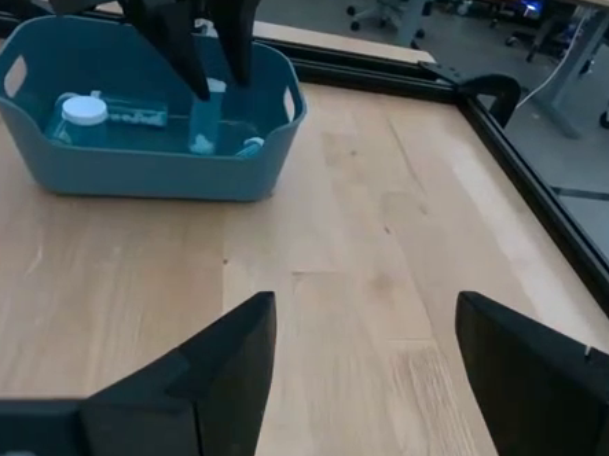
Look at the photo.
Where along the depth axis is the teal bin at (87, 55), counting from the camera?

approx. 36.4 cm

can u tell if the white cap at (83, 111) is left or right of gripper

left

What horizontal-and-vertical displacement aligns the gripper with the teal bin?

left 20.5 cm, up 6.4 cm

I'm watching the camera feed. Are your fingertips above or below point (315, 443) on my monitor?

above

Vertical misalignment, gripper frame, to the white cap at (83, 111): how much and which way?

up 2.7 cm

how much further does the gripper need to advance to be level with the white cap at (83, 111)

approx. 20.4 cm

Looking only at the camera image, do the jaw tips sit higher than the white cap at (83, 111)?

no

